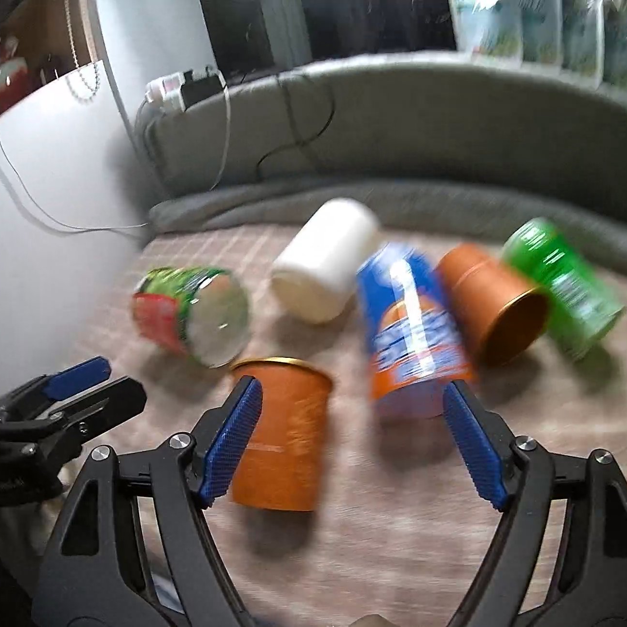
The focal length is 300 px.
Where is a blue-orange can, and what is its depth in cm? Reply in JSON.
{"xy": [414, 340], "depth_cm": 16.5}
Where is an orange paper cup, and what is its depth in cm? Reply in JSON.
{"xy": [279, 467], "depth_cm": 13.6}
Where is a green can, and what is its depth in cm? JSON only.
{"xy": [194, 312], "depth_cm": 19.9}
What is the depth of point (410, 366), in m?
0.153
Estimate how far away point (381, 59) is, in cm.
24.4
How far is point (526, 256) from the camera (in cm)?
21.2
